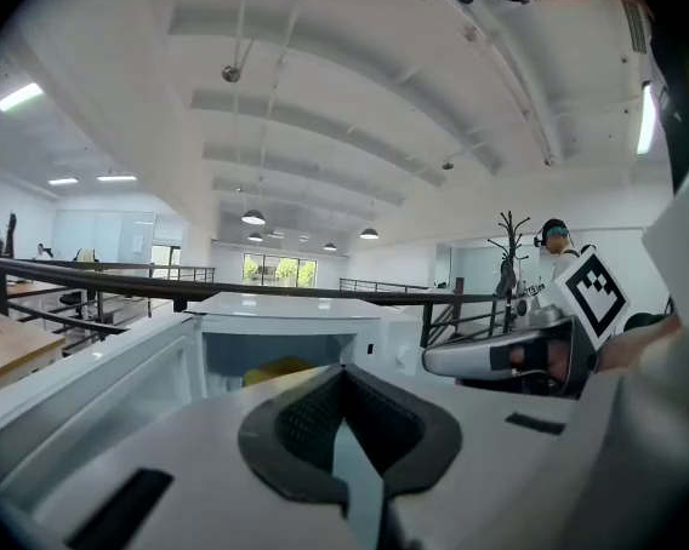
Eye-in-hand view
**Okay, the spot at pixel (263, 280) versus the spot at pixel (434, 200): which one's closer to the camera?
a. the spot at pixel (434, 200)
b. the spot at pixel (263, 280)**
a. the spot at pixel (434, 200)

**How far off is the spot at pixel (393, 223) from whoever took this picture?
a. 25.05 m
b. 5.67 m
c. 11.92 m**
b. 5.67 m

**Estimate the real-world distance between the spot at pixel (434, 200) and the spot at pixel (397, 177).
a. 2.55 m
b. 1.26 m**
b. 1.26 m

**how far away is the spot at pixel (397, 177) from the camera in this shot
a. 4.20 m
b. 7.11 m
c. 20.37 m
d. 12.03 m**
a. 4.20 m

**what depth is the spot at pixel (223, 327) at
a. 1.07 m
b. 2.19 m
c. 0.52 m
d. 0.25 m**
d. 0.25 m

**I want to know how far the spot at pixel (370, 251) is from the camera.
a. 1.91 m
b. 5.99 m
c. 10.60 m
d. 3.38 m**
b. 5.99 m

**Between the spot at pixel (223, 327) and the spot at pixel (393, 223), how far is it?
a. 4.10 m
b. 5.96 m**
b. 5.96 m

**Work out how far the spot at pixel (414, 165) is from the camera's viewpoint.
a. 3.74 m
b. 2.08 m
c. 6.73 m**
a. 3.74 m

